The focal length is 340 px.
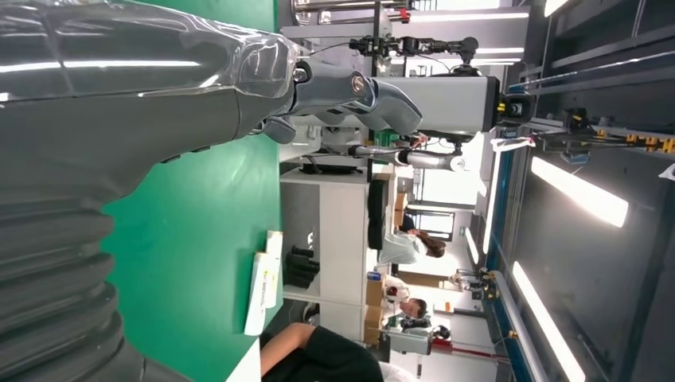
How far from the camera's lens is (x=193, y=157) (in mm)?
573
